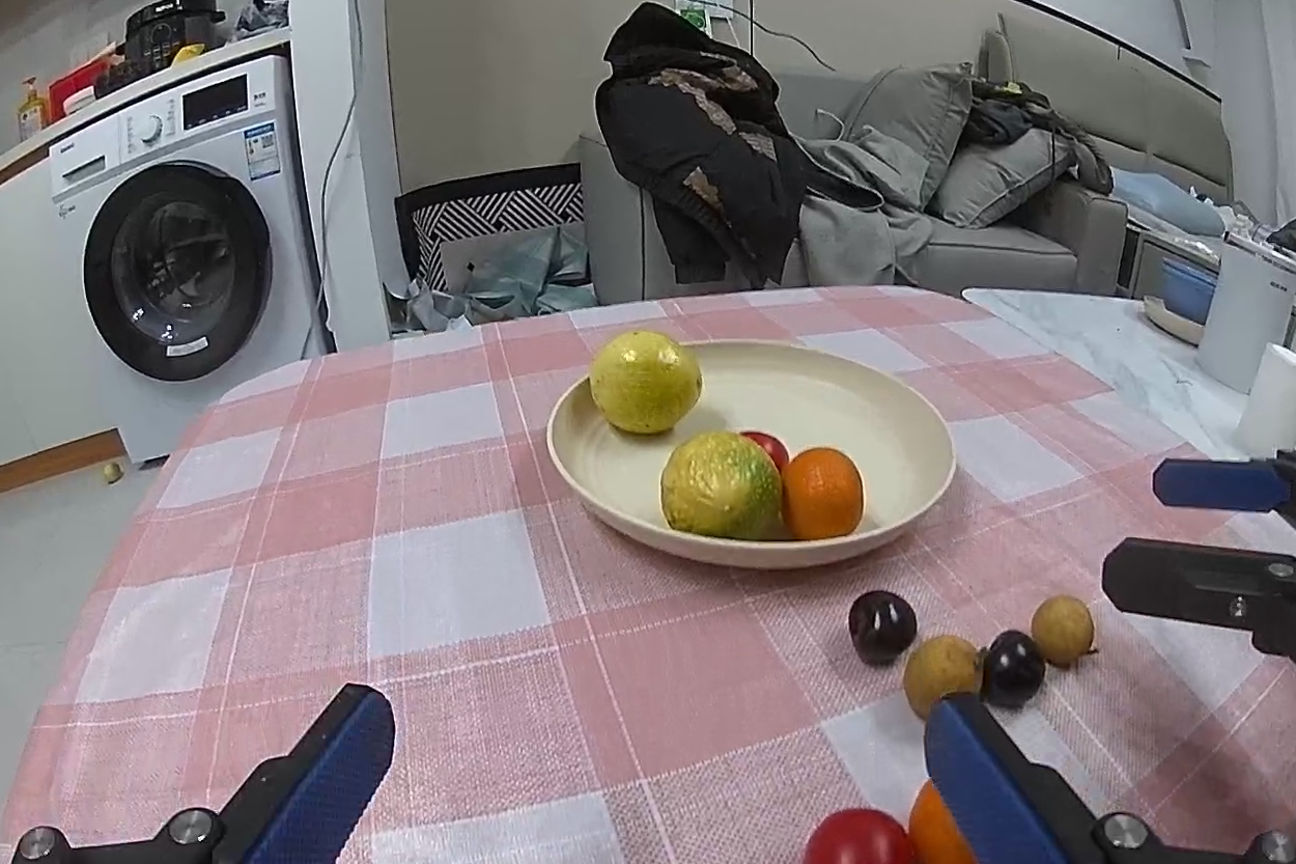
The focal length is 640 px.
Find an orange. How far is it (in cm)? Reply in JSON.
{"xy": [821, 492], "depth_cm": 24.0}
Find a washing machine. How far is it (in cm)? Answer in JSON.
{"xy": [189, 261], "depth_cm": 112.2}
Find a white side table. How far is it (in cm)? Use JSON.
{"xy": [1143, 344], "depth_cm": 76.3}
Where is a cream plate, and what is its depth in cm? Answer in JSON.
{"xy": [894, 407], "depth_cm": 33.3}
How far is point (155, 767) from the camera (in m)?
0.163
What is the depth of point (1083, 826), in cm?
6.3
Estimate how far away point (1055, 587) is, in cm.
23.7
